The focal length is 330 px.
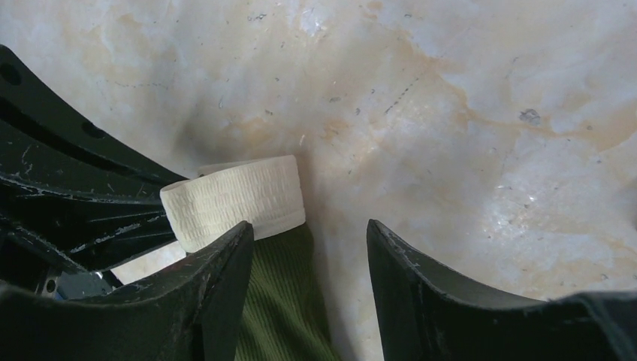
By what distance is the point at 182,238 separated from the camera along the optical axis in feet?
0.470

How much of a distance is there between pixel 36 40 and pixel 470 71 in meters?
0.308

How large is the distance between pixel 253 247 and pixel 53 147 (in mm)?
92

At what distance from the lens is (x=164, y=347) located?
0.205 feet

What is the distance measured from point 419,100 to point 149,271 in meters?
0.226

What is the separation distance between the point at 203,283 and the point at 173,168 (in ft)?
0.498

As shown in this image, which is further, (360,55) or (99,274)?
(99,274)

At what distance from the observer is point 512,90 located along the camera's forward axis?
133 millimetres

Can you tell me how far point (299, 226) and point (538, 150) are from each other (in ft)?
0.384

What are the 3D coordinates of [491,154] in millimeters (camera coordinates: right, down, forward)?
(75, -12, 141)

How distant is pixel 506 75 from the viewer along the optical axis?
0.437 feet

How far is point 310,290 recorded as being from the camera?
17.8cm

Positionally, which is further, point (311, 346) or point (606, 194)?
point (311, 346)

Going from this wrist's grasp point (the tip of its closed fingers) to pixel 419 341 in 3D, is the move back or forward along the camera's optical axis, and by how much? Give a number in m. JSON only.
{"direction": "back", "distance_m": 0.072}

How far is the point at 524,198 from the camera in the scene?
0.139 meters

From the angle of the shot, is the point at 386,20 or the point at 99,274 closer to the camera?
the point at 386,20

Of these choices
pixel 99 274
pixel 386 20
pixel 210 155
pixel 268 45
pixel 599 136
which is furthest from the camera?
pixel 99 274

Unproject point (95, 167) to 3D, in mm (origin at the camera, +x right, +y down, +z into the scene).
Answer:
(-97, -7, 140)

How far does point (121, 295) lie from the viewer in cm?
6.8

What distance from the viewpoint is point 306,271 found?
6.91 inches

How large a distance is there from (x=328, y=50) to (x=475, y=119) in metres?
0.076

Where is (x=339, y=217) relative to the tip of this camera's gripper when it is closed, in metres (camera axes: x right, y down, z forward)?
(0.015, -0.002, 0.026)

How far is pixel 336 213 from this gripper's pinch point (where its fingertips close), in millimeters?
30

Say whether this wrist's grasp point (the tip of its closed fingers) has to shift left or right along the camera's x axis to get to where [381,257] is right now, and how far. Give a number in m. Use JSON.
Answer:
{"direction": "right", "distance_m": 0.027}

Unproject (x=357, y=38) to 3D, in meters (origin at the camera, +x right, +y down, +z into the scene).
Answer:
(0.019, -0.068, 0.154)

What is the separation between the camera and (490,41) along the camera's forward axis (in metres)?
0.133

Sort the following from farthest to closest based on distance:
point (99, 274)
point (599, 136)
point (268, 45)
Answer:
point (99, 274)
point (268, 45)
point (599, 136)
